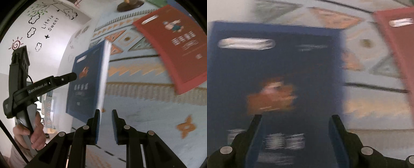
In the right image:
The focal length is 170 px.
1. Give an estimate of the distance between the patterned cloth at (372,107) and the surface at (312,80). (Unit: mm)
98 mm.
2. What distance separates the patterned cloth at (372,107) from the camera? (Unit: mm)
210 mm.
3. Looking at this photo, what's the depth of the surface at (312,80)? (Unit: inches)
6.7 in.
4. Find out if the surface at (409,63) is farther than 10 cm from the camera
Yep.
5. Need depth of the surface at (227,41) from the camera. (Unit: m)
0.164 m.
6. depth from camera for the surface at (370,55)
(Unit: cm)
22.8 cm.
